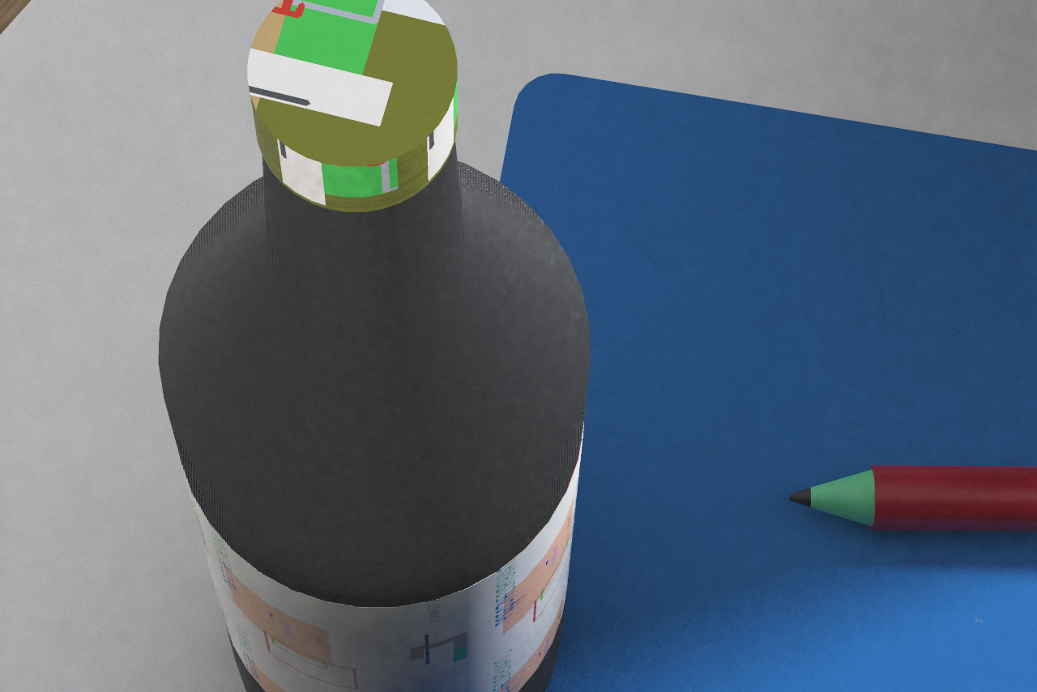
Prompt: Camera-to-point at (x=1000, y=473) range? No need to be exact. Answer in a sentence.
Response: The camera sees the point at (x=1000, y=473) at a depth of 746 mm.

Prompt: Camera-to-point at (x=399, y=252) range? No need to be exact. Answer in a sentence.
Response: The camera sees the point at (x=399, y=252) at a depth of 493 mm.

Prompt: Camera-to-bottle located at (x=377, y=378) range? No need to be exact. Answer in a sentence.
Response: The camera sees the bottle located at (x=377, y=378) at a depth of 527 mm.

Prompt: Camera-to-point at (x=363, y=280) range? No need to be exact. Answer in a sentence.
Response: The camera sees the point at (x=363, y=280) at a depth of 500 mm.

